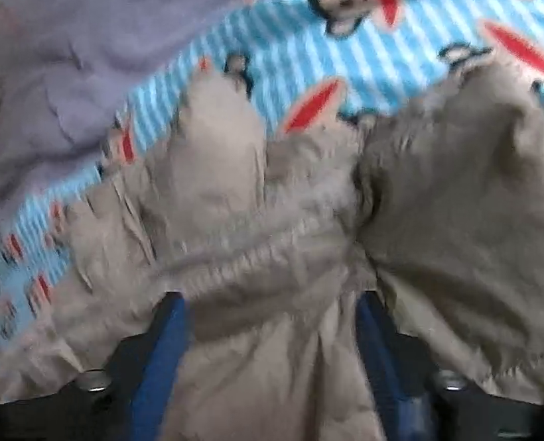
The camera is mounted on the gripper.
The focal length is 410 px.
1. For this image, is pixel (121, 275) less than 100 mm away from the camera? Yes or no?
No
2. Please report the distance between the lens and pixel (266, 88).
29.8 cm
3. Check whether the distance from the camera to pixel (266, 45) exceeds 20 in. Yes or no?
No
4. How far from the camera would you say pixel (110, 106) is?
42.5 cm
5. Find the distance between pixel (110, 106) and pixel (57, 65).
24.3 cm
